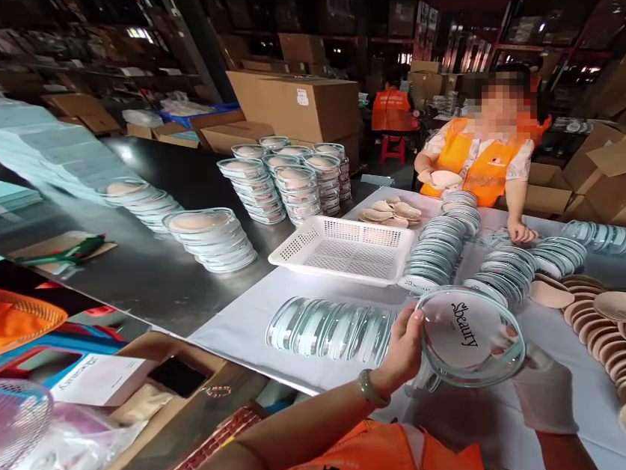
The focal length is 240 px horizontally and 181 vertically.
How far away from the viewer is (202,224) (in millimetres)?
835

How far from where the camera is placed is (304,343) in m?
0.57

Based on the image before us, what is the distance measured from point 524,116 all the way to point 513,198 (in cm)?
205.0

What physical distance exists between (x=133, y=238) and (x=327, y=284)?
41.10 inches

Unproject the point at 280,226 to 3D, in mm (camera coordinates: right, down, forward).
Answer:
(-137, -51, 1263)

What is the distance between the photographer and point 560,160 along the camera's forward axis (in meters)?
2.38

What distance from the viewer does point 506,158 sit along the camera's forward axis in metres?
0.77

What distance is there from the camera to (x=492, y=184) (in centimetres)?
89.5

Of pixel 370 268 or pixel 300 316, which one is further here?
pixel 370 268

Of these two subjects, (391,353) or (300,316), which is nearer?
(391,353)

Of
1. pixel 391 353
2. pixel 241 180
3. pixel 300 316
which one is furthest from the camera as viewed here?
pixel 241 180

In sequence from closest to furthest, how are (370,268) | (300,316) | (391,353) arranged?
(391,353) → (300,316) → (370,268)

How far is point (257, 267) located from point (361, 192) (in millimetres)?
810

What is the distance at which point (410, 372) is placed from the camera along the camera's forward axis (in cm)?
28.9

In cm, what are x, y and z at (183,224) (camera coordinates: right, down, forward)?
(-34.2, -3.9, 85.2)

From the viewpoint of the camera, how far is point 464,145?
2.889 feet

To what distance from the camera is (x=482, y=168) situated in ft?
2.83

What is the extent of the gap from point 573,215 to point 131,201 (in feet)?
8.93

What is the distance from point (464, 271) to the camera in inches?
27.93

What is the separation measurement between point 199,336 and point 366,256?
0.55 metres

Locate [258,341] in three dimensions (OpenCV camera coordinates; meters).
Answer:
(-0.125, 0.360, 0.683)

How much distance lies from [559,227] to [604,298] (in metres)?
0.63
